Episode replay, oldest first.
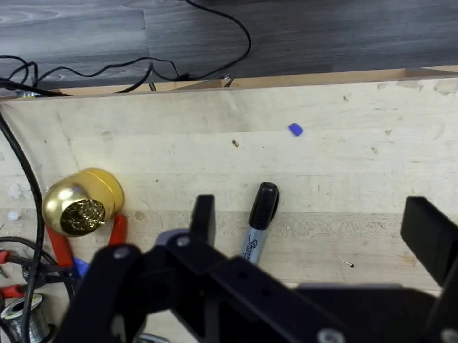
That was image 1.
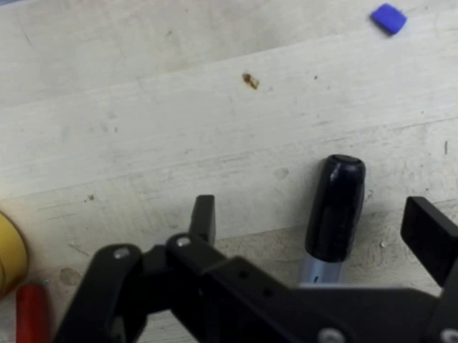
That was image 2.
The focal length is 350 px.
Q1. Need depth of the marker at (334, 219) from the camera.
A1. 16.1 centimetres

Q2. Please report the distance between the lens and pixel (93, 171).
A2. 18.6 centimetres

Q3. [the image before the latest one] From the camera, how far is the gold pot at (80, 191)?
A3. 37.2 centimetres

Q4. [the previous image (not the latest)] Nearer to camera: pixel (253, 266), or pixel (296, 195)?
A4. pixel (253, 266)

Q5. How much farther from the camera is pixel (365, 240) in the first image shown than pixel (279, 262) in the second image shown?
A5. 18.2 centimetres

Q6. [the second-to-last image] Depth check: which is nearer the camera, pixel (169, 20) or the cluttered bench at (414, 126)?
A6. the cluttered bench at (414, 126)

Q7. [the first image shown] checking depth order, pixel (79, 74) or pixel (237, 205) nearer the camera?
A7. pixel (237, 205)

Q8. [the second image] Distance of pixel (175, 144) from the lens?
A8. 17.8 centimetres

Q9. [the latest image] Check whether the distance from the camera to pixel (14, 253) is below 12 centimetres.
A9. nope

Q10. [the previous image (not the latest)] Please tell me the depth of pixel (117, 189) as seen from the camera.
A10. 41.5 centimetres

